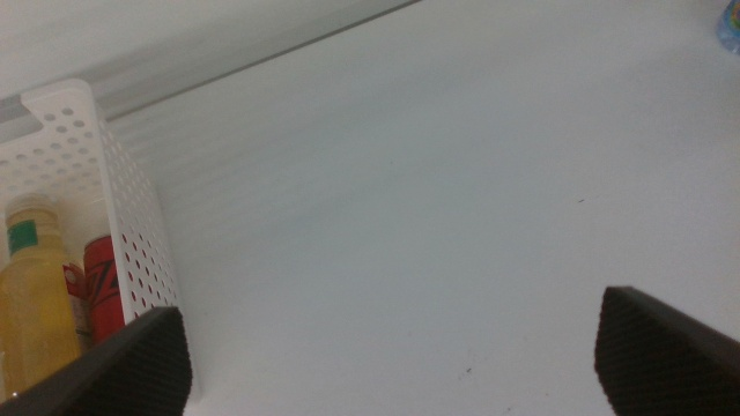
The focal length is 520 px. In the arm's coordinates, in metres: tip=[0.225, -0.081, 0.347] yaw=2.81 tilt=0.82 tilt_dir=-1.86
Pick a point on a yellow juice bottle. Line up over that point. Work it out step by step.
Yellow juice bottle: pixel (34, 306)
Where the gripper would land: below the image
Error right in the image ≈ -0.286 m
Error up in the image ≈ 0.090 m
Image right, in the arm's axes = (cos(yaw), sin(yaw)) = (cos(2.81), sin(2.81)) = (-0.946, 0.326)
Image up, in the arm's axes = (-sin(yaw), cos(yaw)) = (-0.326, -0.946)
Move = error right * image right + error up * image up = -0.286 * (-0.946, 0.326) + 0.090 * (-0.326, -0.946) = (0.241, -0.178) m
New position = tip + move = (0.225, -0.081) + (0.241, -0.178) = (0.466, -0.259) m
Length of the move = sqrt(0.241^2 + (-0.178)^2) = 0.300 m
Lined up before the move (within 0.02 m)? 0.300 >= 0.02, so no
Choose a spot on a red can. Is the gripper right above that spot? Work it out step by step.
Red can: pixel (104, 288)
Where the gripper would land: below the image
Error right in the image ≈ -0.231 m
Error up in the image ≈ 0.102 m
Image right, in the arm's axes = (cos(yaw), sin(yaw)) = (cos(2.81), sin(2.81)) = (-0.946, 0.326)
Image up, in the arm's axes = (-sin(yaw), cos(yaw)) = (-0.326, -0.946)
Move = error right * image right + error up * image up = -0.231 * (-0.946, 0.326) + 0.102 * (-0.326, -0.946) = (0.185, -0.172) m
New position = tip + move = (0.225, -0.081) + (0.185, -0.172) = (0.410, -0.253) m
Length of the move = sqrt(0.185^2 + (-0.172)^2) = 0.253 m
Lined up (within 0.02 m)? 0.253 >= 0.02, so no
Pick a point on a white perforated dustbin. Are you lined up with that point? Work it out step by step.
White perforated dustbin: pixel (127, 220)
Where the gripper would land: below the image
Error right in the image ≈ -0.206 m
Error up in the image ≈ 0.147 m
Image right, in the arm's axes = (cos(yaw), sin(yaw)) = (cos(2.81), sin(2.81)) = (-0.946, 0.326)
Image up, in the arm's axes = (-sin(yaw), cos(yaw)) = (-0.326, -0.946)
Move = error right * image right + error up * image up = -0.206 * (-0.946, 0.326) + 0.147 * (-0.326, -0.946) = (0.147, -0.206) m
New position = tip + move = (0.225, -0.081) + (0.147, -0.206) = (0.372, -0.287) m
Length of the move = sqrt(0.147^2 + (-0.206)^2) = 0.253 m
Lined up (within 0.02 m)? 0.253 >= 0.02, so no
